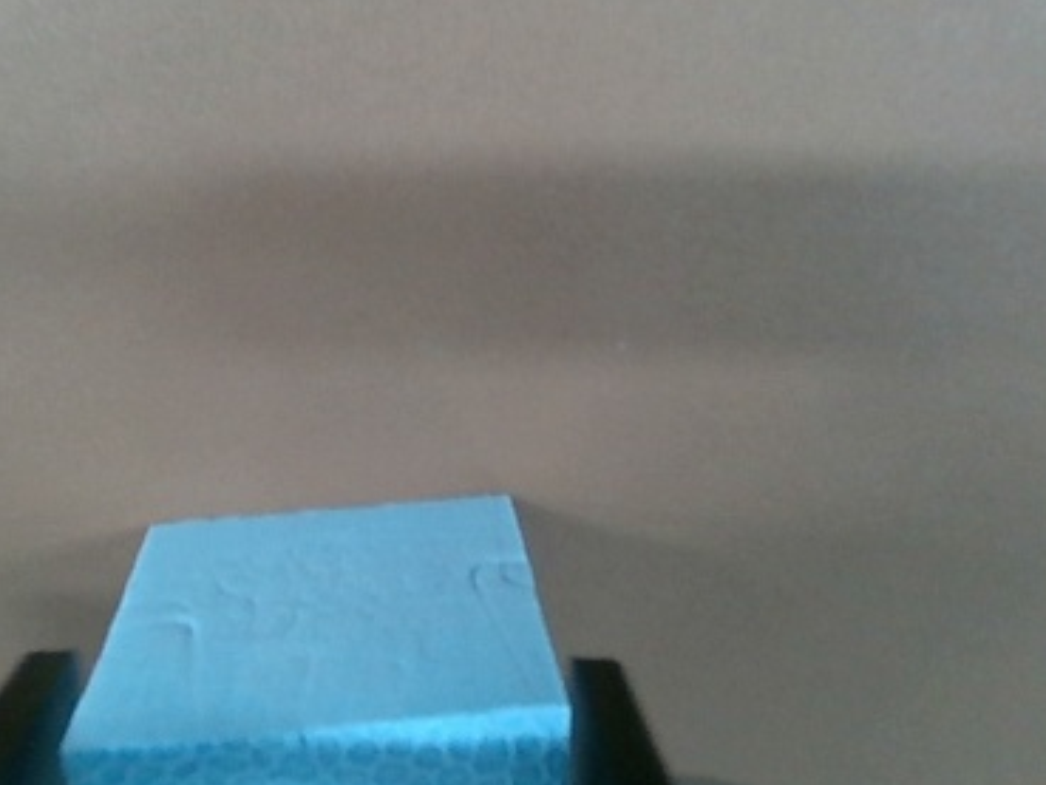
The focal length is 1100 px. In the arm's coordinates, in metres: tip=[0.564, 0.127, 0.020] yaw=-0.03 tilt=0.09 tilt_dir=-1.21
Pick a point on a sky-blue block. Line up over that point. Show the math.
Sky-blue block: at (318, 738)
Spot straight below the gripper: (331, 704)
Offset right in the image ~ 0.000 m
Offset up in the image ~ 0.016 m (measured parallel to the ground, though from here the point appears below the landing spot)
Image right, in the arm's axes = (cos(yaw), sin(yaw)) = (cos(-0.03), sin(-0.03)) = (1.000, -0.030)
Image up, in the arm's axes = (-sin(yaw), cos(yaw)) = (0.030, 1.000)
Move = offset right * image right + offset up * image up = 0.000 * (1.000, -0.030) + 0.016 * (0.030, 1.000) = (0.000, 0.016) m
New position = tip + move = (0.564, 0.127) + (0.000, 0.016) = (0.564, 0.143) m
Length of the move = sqrt(0.000**2 + 0.016**2) = 0.016 m
Already lined up (within 0.02 m)? 0.016 < 0.02, so yes
